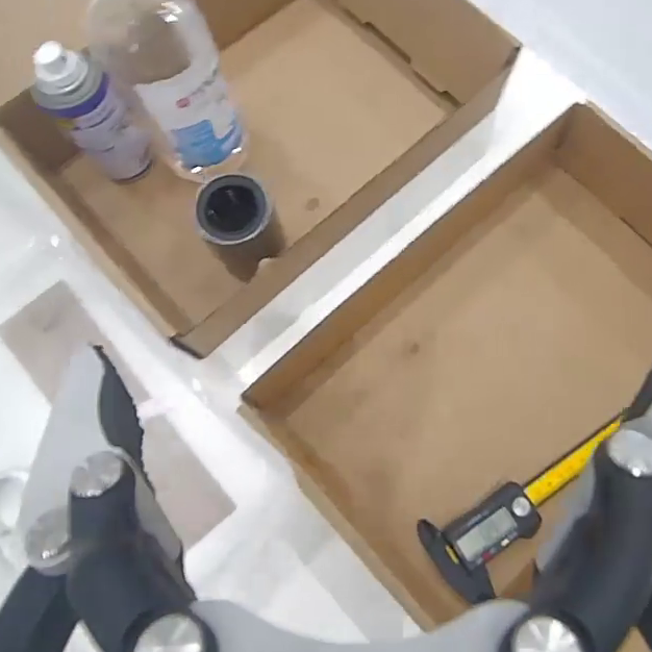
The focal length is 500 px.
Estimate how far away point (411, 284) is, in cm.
37.7
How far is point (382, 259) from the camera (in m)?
0.38
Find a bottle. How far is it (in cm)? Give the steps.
Location: (149, 32)
Edges: (110, 73), (205, 19)
Apparent size = sqrt((205 - 110)^2 + (73 - 19)^2) = 109 px
Real size: about 6.1 cm
Distance from the camera = focal length * real size / apparent size = 500 * 6.1 / 109 = 28.0 cm
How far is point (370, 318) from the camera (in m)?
0.37
